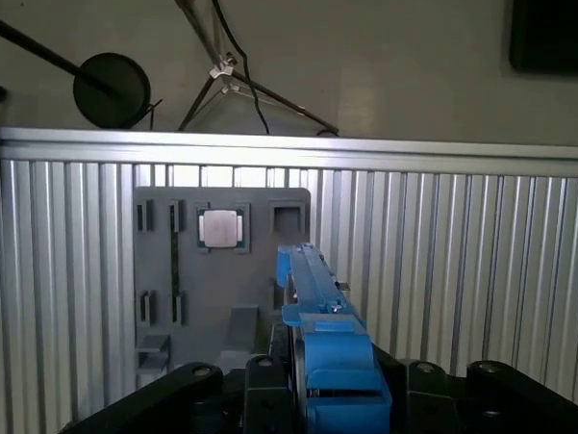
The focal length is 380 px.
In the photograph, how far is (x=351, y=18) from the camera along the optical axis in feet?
4.061

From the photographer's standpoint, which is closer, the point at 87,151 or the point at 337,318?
the point at 337,318

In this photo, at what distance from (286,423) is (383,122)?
1.263 m

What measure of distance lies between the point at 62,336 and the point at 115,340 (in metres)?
0.062

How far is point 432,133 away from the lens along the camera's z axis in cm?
127.1

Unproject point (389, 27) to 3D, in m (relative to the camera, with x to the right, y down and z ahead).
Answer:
(0.330, -0.620, 1.246)

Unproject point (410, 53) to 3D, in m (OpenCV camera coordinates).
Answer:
(0.397, -0.537, 1.252)

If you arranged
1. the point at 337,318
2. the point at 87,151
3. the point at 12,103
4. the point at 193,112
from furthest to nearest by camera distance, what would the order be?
the point at 12,103 > the point at 193,112 > the point at 87,151 > the point at 337,318

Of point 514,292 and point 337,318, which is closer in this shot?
point 337,318

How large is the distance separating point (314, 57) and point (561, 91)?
83.8 centimetres

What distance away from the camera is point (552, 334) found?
1.578ft

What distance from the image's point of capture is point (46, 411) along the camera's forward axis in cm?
44.6

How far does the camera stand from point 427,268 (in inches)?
18.63

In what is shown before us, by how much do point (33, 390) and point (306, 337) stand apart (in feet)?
1.582

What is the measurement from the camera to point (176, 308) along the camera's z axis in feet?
1.451

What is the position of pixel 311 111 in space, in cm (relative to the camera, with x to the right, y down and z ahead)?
(7.1, -34.3, 123.7)

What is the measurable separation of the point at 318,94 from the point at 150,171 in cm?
89.9

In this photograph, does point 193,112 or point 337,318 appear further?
point 193,112

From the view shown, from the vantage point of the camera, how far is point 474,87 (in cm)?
127.0

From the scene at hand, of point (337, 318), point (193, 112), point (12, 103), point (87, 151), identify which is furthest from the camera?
point (12, 103)

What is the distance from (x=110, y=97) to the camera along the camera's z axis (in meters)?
1.142

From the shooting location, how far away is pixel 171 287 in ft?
1.439

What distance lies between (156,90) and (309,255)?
1.154 metres
